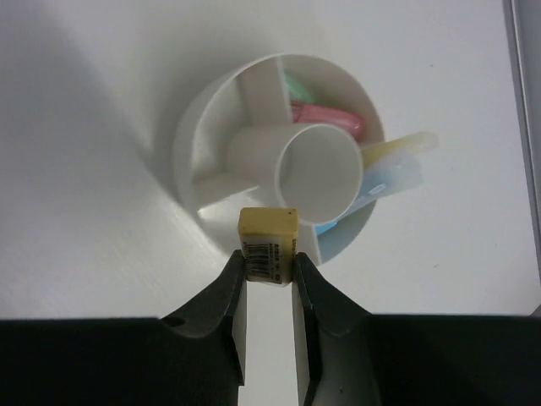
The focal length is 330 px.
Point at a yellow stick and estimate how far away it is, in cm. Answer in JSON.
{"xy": [401, 148], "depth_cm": 21.6}
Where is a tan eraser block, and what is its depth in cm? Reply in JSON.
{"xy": [268, 233], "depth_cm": 11.7}
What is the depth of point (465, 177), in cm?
44.6
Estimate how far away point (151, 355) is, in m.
0.032
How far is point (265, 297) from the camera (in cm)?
34.4
